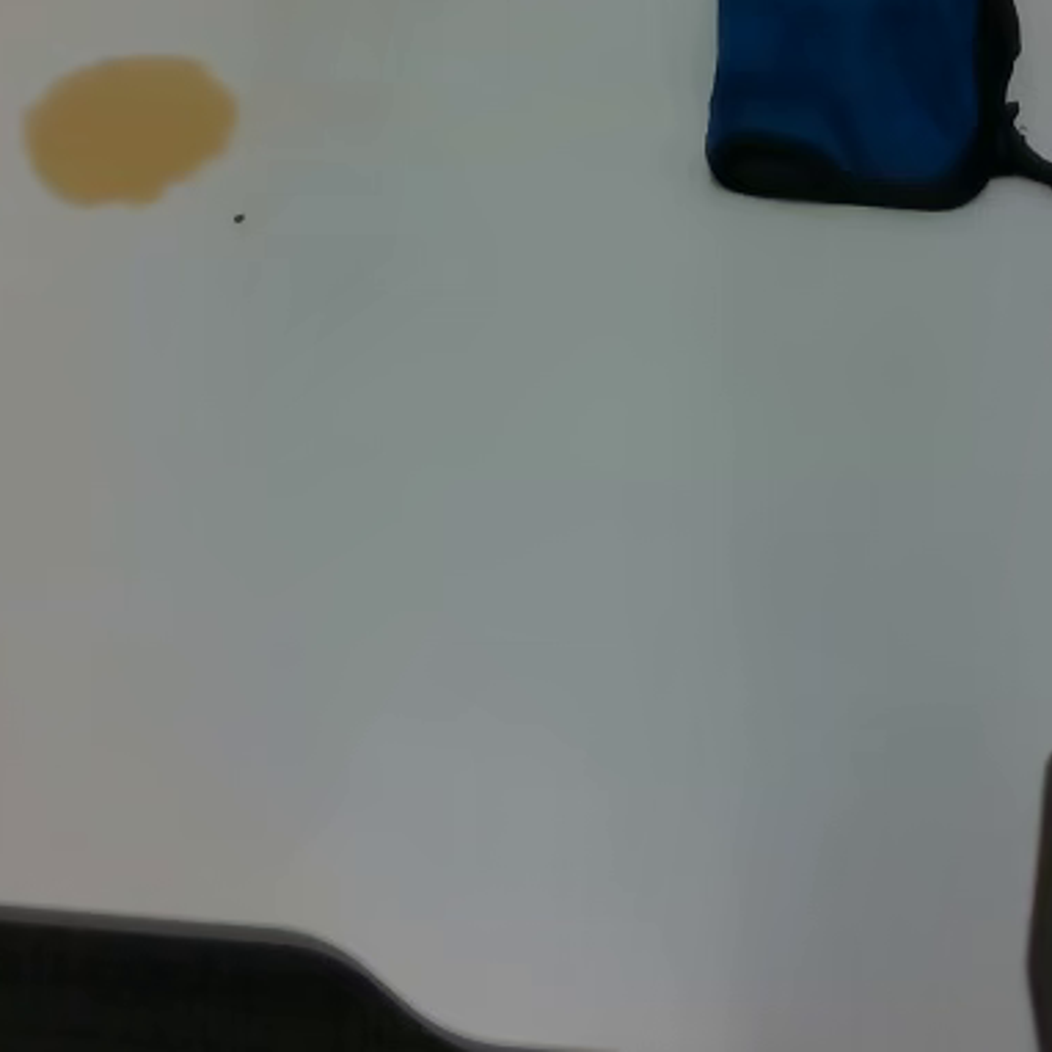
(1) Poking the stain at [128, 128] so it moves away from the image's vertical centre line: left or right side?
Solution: right
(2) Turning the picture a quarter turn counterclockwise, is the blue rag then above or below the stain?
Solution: above
